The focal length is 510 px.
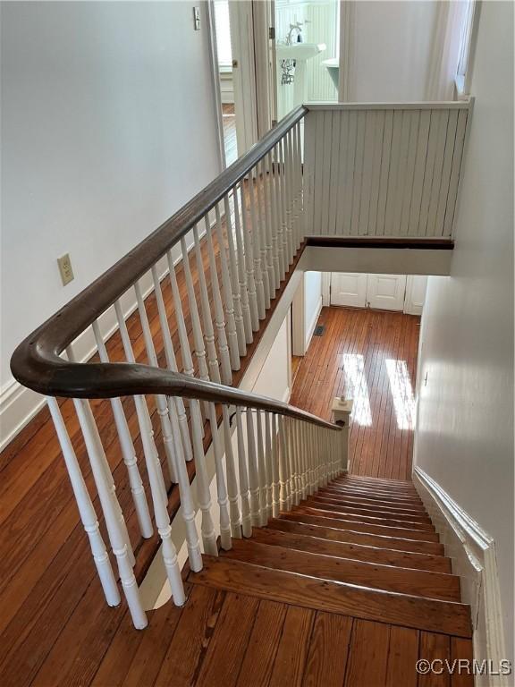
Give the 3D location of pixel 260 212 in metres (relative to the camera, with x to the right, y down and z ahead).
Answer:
(0.02, -0.67, 2.63)

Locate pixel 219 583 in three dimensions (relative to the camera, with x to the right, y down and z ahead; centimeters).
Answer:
(-10, 66, 140)

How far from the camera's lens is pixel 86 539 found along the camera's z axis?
62.7 inches

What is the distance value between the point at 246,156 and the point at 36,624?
1.82 m

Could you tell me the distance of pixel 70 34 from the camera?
7.32 ft

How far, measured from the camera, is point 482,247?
7.25ft

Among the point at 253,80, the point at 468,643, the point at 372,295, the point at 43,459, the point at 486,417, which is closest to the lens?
the point at 468,643

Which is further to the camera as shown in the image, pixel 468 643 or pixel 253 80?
pixel 253 80

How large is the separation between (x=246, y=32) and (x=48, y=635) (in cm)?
476

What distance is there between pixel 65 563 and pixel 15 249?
121 centimetres

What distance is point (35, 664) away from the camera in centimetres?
121

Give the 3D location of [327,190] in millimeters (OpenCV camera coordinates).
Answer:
(502, -1090, 3658)

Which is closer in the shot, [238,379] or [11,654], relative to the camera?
[11,654]

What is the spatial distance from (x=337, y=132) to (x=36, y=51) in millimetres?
2027

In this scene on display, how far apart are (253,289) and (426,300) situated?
13.3ft

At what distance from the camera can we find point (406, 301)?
7.75 m

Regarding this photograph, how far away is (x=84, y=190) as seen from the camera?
2447mm

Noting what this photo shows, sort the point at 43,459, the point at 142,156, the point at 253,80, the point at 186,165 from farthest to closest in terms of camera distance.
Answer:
the point at 253,80 > the point at 186,165 > the point at 142,156 > the point at 43,459

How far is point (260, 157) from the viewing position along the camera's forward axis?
90.2 inches

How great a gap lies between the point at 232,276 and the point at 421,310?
5906 mm

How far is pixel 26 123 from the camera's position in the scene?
202 cm

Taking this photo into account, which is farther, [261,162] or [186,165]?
[186,165]

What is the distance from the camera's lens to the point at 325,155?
11.6ft
